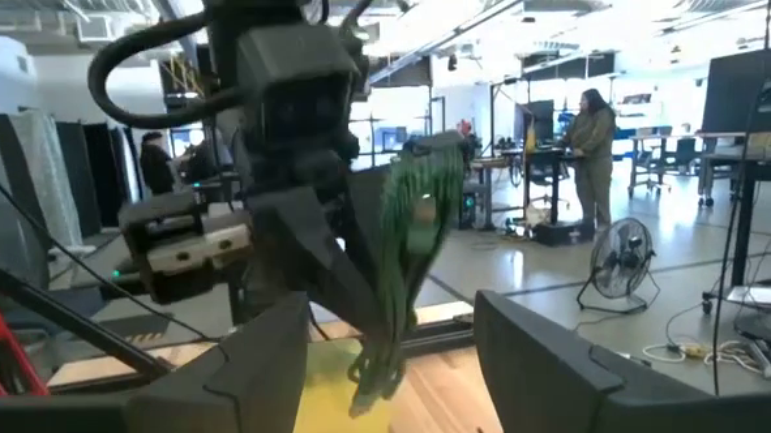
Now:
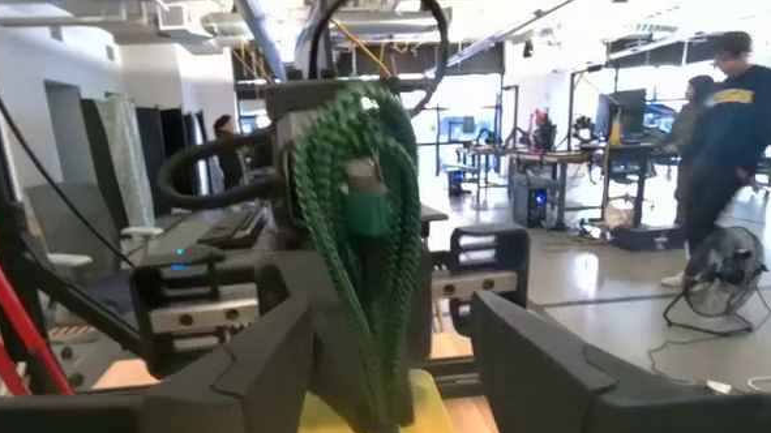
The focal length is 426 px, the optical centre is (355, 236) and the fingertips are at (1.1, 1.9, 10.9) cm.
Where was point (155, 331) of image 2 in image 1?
[154, 270]
